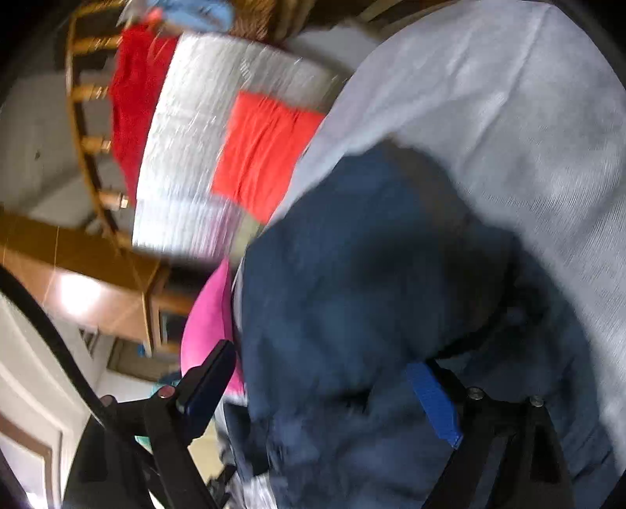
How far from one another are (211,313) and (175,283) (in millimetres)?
513

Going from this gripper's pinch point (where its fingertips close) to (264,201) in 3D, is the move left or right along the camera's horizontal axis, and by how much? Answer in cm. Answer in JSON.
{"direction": "left", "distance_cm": 16.7}

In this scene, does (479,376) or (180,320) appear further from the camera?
(180,320)

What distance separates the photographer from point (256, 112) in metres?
0.604

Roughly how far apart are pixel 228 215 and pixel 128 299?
0.602 m

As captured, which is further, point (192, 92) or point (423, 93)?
point (192, 92)

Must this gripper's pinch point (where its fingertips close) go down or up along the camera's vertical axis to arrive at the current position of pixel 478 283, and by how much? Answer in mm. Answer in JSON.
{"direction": "up", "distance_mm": 32}

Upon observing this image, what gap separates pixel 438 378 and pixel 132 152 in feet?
3.564

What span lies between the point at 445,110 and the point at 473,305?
0.576ft

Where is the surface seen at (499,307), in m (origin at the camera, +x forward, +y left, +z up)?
(0.102, -0.099, -0.017)

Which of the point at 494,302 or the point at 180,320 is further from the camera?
the point at 180,320

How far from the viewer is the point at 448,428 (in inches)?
2.31

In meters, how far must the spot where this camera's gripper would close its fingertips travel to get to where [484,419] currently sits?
0.094

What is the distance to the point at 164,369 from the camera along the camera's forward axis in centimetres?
372.7

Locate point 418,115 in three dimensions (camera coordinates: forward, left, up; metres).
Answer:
(0.188, -0.102, 0.162)

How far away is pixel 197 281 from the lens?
40.71 inches

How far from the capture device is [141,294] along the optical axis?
2.741ft

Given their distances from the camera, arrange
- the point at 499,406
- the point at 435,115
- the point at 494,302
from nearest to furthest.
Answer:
the point at 499,406 → the point at 494,302 → the point at 435,115

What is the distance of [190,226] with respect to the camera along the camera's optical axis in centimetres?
90.6

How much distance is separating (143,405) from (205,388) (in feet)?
0.087

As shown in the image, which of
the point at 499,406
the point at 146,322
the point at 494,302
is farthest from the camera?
the point at 146,322

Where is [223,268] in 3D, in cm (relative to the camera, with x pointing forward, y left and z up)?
(67.6, 27.8, 2.1)

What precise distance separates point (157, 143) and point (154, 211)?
293 millimetres

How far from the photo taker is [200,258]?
101.4cm

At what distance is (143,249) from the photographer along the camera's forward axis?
2.966 feet

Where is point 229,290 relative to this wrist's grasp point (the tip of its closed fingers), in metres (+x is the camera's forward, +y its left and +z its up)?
(0.541, 0.259, -0.007)

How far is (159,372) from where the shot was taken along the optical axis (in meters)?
3.621
